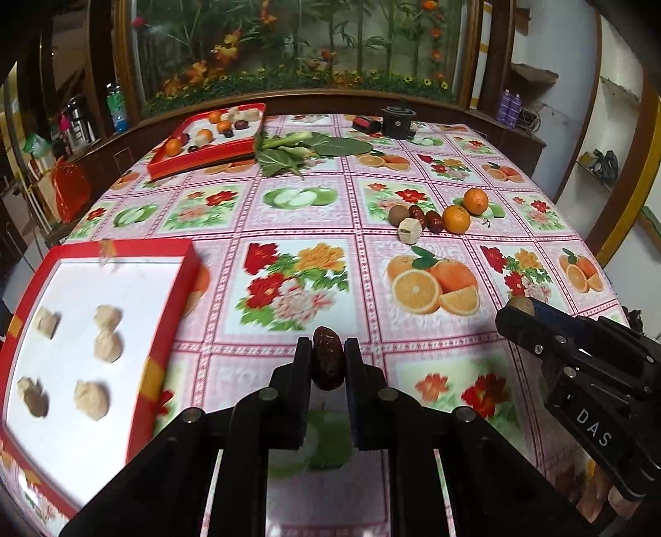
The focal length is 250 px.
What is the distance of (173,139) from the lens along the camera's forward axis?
38.0cm

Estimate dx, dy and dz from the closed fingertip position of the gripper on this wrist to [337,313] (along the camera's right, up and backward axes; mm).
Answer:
(8, 10, -58)

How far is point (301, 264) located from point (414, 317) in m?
0.104

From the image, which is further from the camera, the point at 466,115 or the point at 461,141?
the point at 466,115

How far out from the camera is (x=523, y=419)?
12.7 centimetres

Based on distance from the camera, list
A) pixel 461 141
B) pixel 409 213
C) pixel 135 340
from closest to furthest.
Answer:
pixel 135 340
pixel 409 213
pixel 461 141

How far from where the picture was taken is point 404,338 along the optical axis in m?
0.176

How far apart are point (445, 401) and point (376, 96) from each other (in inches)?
50.28

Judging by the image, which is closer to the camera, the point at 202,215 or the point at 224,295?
the point at 224,295

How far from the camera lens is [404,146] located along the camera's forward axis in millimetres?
424

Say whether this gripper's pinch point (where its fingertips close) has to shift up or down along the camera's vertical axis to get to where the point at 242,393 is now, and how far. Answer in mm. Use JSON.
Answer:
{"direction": "down", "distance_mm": 39}

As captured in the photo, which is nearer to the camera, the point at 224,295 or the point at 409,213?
the point at 224,295

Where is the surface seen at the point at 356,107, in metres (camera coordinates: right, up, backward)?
(0.136, 0.821, -1.009)

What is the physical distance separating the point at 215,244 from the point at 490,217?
1.108 ft

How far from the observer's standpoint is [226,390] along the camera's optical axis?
147 millimetres

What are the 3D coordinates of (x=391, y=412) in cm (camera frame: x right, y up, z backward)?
(2.0, -4.2, -7.1)

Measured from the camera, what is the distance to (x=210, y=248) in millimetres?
233

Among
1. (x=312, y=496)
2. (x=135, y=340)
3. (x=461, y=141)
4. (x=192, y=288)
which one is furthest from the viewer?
(x=461, y=141)

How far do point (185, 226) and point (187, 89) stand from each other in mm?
1205

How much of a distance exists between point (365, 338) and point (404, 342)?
0.093 feet

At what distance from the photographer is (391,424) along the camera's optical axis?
0.222 ft

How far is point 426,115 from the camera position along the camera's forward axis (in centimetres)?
103.8

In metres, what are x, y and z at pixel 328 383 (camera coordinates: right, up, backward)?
(0.000, -0.047, -0.109)

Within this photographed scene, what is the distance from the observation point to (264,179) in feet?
1.057

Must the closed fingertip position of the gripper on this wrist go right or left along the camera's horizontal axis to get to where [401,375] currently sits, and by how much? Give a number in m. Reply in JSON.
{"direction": "right", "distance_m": 0.050}

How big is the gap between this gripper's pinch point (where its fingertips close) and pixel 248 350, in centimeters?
6.8

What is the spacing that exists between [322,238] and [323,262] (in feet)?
0.098
